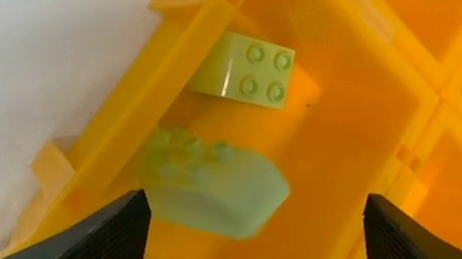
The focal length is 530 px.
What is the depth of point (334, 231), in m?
0.24
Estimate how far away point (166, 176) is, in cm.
20.6
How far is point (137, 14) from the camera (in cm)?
24.7
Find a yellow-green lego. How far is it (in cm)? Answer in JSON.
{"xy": [245, 68], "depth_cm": 25.7}
